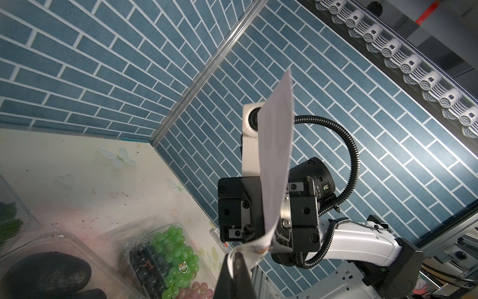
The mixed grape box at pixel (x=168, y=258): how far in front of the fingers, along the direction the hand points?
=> 16.5 centimetres
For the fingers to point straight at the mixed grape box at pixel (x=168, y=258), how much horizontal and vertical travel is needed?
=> Left 13.6 centimetres, down 24.3 centimetres
